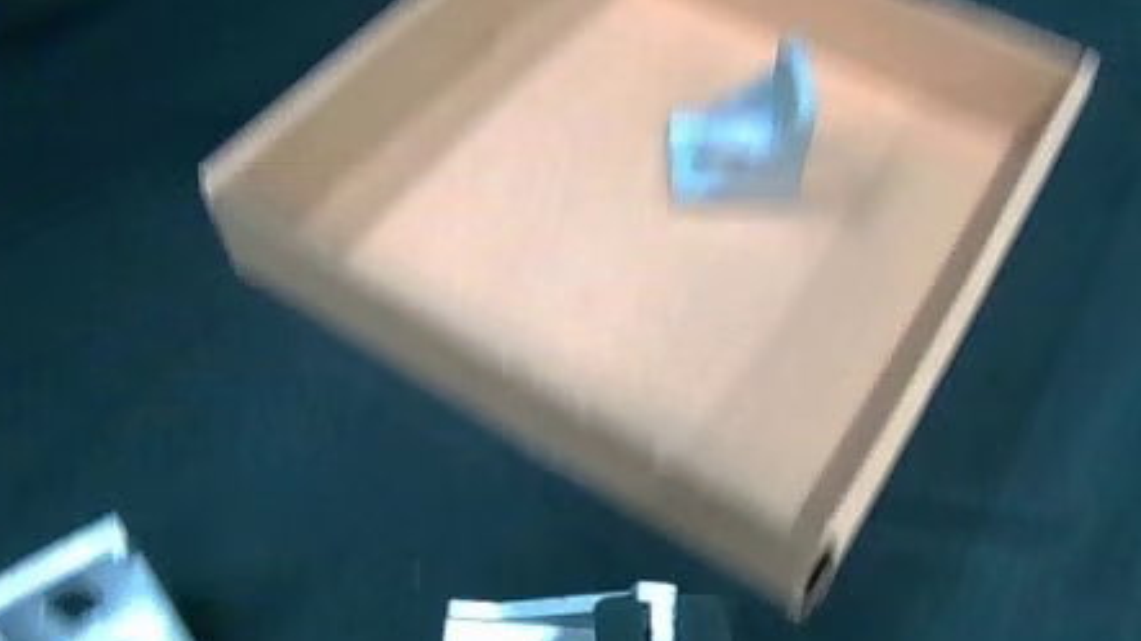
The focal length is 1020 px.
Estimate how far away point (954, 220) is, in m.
0.340
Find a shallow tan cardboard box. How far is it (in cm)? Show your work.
Location: (449, 194)
Endpoints: (377, 19), (955, 341)
Apparent size = √((955 - 377)² + (341 - 19)²) = 662 px
Physical size ≈ 20.4 cm
Distance from the camera = focal length × physical size / apparent size = 1020 × 20.4 / 662 = 31.4 cm
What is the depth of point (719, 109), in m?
0.346
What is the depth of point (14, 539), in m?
0.263
